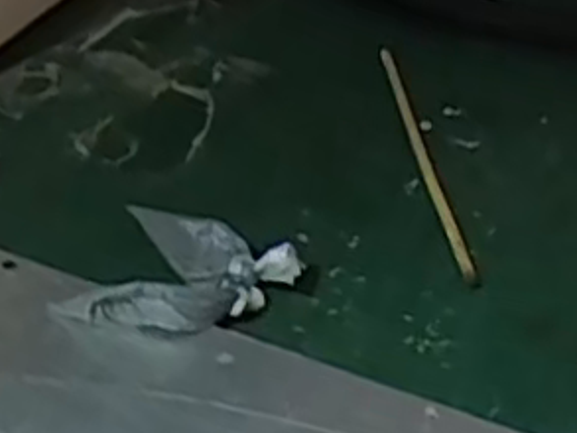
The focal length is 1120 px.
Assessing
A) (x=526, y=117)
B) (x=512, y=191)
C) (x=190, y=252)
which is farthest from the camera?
(x=526, y=117)

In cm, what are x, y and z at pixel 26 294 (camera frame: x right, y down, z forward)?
(-8.1, 2.4, 36.7)

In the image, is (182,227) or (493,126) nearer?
(182,227)

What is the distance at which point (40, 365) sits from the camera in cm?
33.7

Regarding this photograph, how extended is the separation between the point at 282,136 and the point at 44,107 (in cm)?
9.8

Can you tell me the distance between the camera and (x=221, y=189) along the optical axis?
1.421 ft

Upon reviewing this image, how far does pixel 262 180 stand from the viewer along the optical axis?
440 millimetres

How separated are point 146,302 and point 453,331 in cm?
9.8

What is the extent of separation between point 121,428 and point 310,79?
0.231m

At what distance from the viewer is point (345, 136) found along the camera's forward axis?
0.458m

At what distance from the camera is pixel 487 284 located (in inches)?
15.18

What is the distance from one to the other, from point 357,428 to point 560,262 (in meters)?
0.119

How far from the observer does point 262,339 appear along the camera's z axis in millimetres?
351

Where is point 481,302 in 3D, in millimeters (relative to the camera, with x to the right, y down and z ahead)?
(65, 29, 379)

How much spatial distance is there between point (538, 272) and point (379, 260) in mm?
57

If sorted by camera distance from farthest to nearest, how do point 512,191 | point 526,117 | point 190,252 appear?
1. point 526,117
2. point 512,191
3. point 190,252

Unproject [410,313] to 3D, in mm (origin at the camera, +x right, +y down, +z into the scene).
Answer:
(41, 32, 373)

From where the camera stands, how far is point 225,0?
1.893 feet

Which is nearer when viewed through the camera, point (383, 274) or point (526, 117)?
point (383, 274)

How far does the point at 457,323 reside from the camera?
1.211 feet

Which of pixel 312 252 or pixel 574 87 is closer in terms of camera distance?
pixel 312 252

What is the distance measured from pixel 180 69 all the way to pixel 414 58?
0.109 meters

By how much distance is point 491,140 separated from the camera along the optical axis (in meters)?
0.474
